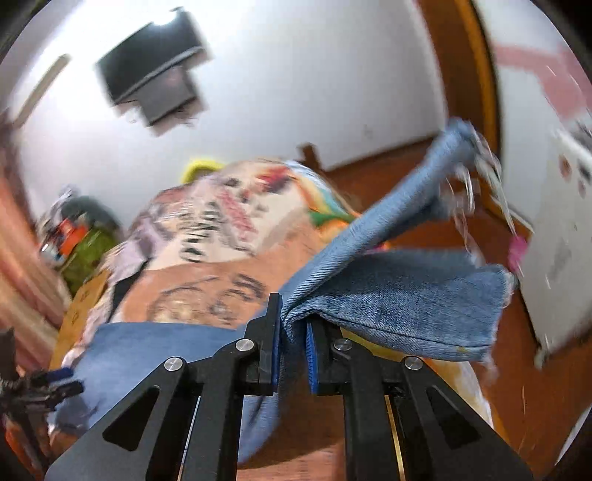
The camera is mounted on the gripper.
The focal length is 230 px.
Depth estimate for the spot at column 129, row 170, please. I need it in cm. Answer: About 134.5 centimetres
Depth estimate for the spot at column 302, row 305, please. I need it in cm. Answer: About 9.5 centimetres
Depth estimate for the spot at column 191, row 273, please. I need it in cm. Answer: About 43.4 centimetres
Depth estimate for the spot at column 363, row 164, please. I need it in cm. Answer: About 171.8 centimetres
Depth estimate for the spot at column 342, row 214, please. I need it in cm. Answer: About 41.4 centimetres
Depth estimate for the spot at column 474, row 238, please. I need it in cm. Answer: About 82.0 centimetres
